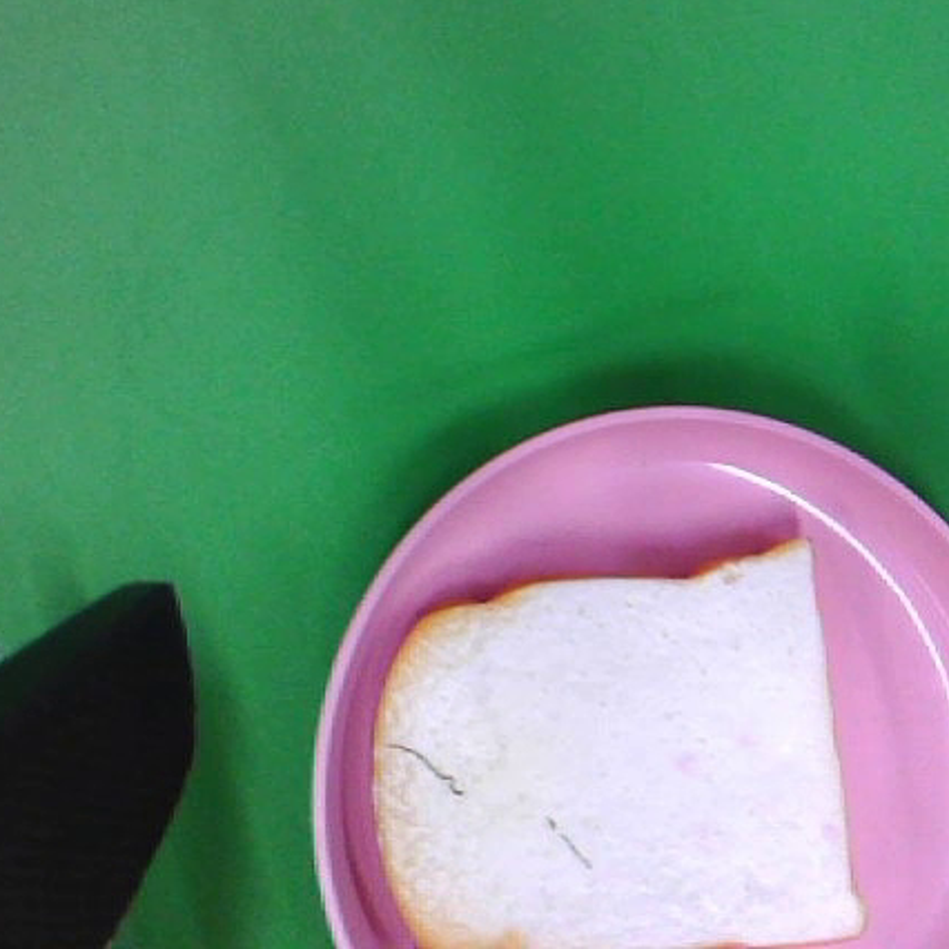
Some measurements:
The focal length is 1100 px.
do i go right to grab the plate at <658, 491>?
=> yes
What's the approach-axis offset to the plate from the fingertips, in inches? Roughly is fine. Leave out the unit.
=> 8
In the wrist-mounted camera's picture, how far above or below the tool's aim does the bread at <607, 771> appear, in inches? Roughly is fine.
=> 6 down
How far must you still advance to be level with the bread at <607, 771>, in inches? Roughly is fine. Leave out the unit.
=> 6
